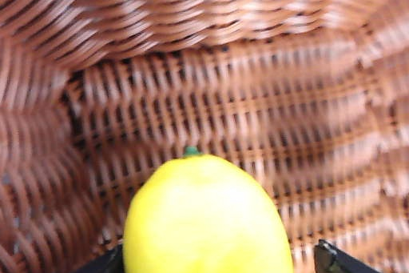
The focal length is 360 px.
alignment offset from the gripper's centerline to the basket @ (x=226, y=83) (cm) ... 0 to the right, then 5 up
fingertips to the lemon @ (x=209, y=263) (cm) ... 3
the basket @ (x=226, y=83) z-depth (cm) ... 16
